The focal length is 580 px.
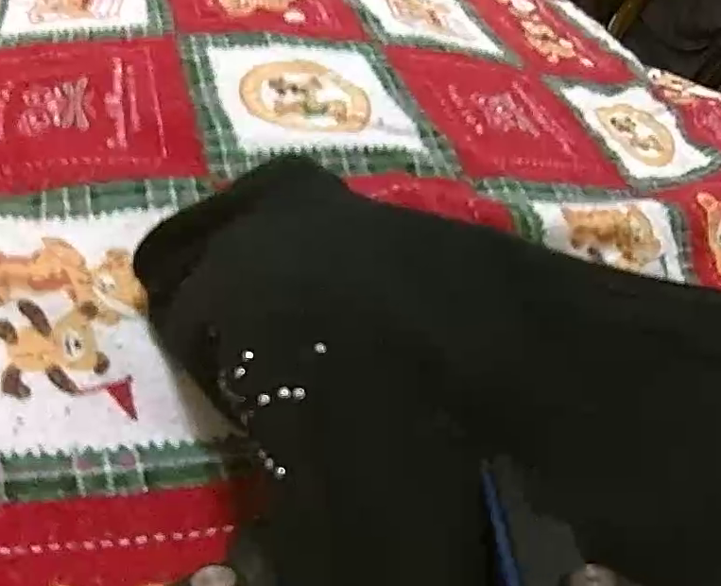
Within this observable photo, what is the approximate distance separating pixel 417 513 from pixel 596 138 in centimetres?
23.8

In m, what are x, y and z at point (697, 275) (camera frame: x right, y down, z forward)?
(0.149, -0.009, 0.226)

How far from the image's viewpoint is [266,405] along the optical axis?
0.110 m

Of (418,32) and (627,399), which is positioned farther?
(418,32)

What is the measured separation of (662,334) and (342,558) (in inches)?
4.16

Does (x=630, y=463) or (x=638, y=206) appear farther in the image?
(x=638, y=206)

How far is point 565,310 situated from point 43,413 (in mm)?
132

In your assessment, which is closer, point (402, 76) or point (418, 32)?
point (402, 76)

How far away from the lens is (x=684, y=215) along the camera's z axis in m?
0.231

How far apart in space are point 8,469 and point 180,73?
0.164 metres

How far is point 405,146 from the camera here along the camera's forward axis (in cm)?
21.6

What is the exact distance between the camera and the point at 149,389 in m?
0.134

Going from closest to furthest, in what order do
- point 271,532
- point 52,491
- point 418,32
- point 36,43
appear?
point 271,532, point 52,491, point 36,43, point 418,32

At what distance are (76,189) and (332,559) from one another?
0.137 metres

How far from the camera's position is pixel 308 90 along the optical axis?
22.5 cm

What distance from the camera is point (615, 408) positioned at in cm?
13.0

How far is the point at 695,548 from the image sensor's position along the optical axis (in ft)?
0.374

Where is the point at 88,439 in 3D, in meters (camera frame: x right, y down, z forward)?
(-0.064, 0.033, 0.122)

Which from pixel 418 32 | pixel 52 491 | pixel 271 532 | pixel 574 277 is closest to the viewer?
pixel 271 532

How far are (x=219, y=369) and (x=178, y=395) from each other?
0.079ft

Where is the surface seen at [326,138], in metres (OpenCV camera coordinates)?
(-0.013, -0.057, 0.208)

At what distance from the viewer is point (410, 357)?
0.396ft

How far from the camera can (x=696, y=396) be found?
13.4 centimetres
